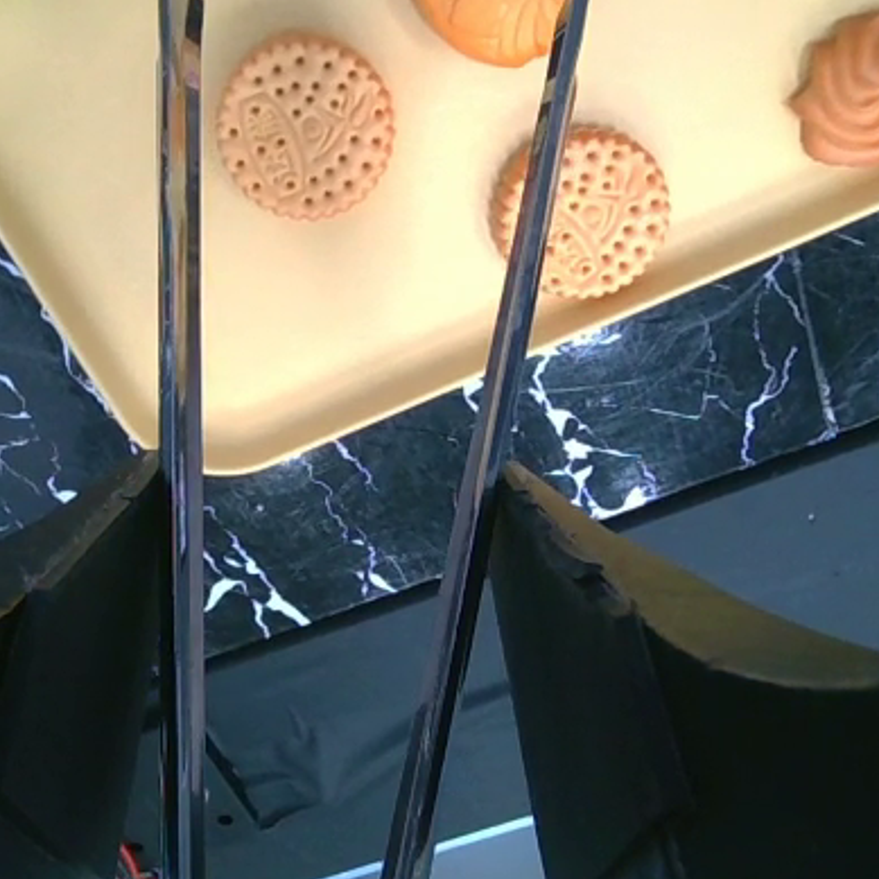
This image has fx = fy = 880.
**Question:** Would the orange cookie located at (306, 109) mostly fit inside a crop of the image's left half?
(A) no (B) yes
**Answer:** B

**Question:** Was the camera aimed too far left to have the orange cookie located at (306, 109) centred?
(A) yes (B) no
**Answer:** B

